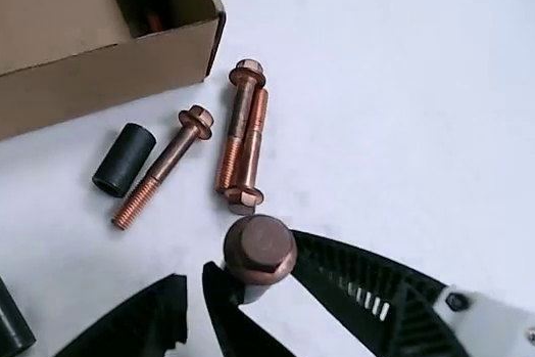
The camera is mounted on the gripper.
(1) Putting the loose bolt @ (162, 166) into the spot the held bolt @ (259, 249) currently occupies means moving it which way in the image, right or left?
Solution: Right.
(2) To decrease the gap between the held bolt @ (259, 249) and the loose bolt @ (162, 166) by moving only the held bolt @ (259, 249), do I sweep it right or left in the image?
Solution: Left.
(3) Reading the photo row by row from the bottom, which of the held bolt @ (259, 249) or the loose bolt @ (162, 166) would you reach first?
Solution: The held bolt.
